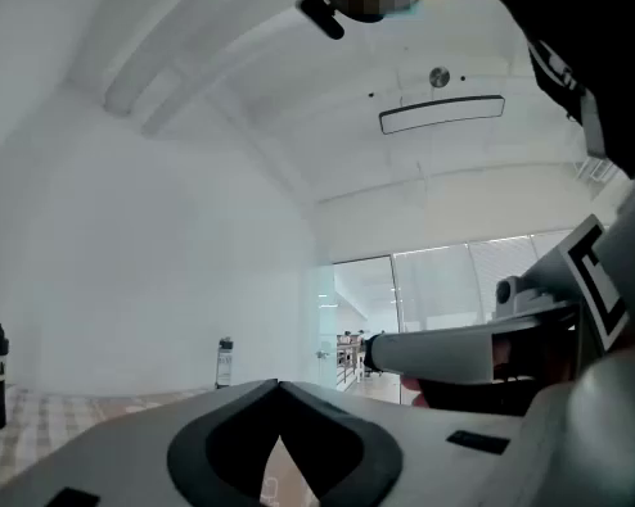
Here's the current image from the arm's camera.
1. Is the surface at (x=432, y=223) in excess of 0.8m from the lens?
yes
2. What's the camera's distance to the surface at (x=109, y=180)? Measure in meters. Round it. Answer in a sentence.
It's 0.3m away.
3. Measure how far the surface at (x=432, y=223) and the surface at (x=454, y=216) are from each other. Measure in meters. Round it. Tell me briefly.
Around 0.2m, point to point.
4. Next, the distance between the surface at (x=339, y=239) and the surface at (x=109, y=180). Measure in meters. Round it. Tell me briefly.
About 1.5m.
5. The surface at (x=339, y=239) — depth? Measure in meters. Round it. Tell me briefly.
Maybe 1.6m.
